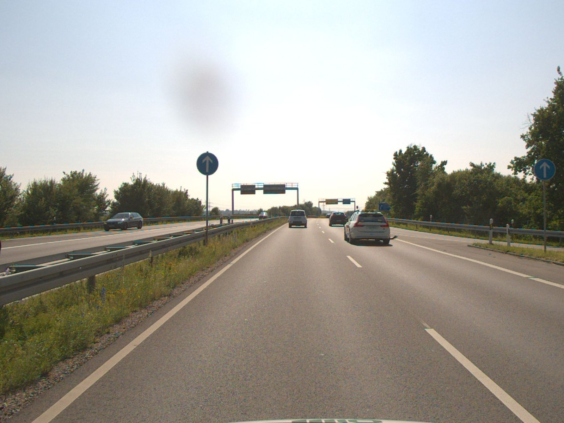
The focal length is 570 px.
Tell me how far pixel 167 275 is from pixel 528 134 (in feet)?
102

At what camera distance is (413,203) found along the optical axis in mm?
58414

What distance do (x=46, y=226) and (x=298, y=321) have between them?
41.8 m

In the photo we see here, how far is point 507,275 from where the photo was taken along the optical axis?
1340 cm

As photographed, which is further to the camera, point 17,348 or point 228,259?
point 228,259

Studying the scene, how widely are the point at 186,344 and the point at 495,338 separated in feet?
12.0

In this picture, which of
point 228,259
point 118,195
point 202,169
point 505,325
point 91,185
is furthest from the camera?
point 118,195

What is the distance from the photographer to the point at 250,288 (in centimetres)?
1086

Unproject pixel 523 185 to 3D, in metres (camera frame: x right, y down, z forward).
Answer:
(16.84, -1.69, 39.03)

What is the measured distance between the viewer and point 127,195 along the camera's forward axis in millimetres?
75352

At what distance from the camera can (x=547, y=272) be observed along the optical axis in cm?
1428

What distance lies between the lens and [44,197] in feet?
175

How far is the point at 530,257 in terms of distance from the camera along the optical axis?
1889cm

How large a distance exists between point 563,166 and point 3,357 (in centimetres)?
3501

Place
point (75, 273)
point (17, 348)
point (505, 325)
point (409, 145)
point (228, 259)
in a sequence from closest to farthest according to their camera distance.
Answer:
point (17, 348) → point (505, 325) → point (75, 273) → point (228, 259) → point (409, 145)

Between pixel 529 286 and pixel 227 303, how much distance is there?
6274mm

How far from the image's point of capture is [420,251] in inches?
834

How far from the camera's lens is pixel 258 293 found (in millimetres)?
10446

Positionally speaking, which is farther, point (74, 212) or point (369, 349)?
point (74, 212)

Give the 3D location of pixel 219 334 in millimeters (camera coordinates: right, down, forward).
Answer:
(-765, 1430, 6995)

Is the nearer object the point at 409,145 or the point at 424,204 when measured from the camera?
the point at 424,204

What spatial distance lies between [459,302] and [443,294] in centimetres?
117

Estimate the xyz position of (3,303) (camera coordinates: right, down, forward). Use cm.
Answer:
(-299, 94, 625)
